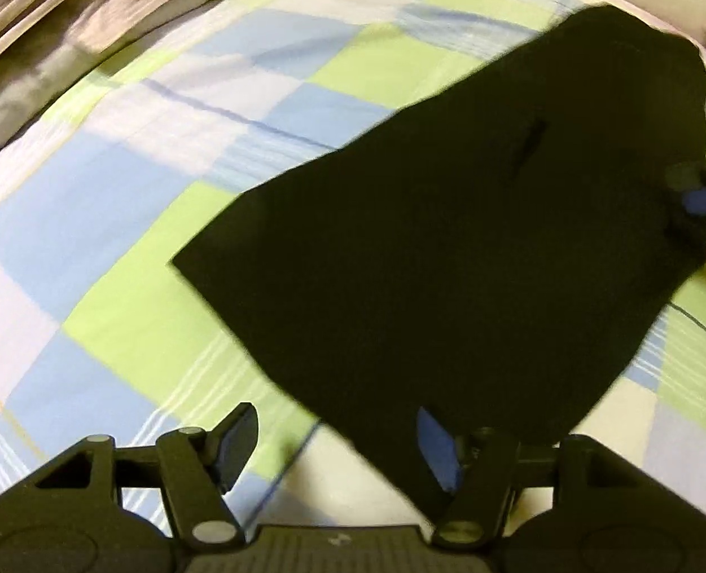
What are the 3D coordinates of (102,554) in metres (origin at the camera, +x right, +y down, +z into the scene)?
(-0.041, 0.042, 0.049)

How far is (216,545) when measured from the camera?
0.06 metres

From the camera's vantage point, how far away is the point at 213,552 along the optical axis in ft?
0.19

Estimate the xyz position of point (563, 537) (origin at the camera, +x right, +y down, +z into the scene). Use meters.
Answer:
(0.036, 0.042, 0.056)

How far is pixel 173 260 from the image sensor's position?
21.4cm

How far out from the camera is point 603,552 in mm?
50

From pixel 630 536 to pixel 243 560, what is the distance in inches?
2.64

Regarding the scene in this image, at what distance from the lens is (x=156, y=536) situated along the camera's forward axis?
0.06 m

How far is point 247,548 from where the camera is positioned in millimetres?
59

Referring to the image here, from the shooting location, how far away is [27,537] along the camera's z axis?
47 mm

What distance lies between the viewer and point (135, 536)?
0.06 m

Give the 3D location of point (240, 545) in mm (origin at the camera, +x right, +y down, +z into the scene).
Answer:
(-19, 44, 60)

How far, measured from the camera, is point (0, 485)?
14.1 centimetres

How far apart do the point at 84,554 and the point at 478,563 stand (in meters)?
0.07
